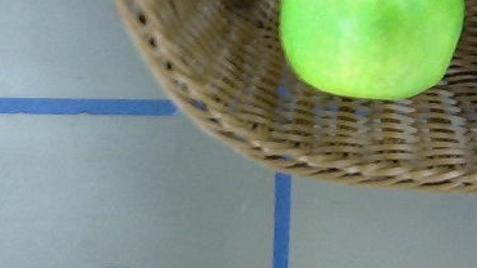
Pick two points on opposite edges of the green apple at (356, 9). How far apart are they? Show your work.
True size ≈ 8.0 cm
Edge pixels: (281, 9), (463, 9)
Apparent size = 463 - 281 = 182 px
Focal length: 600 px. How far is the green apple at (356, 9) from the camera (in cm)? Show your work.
Distance from the camera = focal length · true size / apparent size = 600 · 8.0 / 182 = 26.4 cm
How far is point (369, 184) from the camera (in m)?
0.289
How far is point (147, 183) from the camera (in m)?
0.361
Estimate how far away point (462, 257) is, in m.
0.380
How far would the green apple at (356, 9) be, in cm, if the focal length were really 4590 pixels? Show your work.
Distance from the camera = focal length · true size / apparent size = 4590 · 8.0 / 182 = 201.8 cm
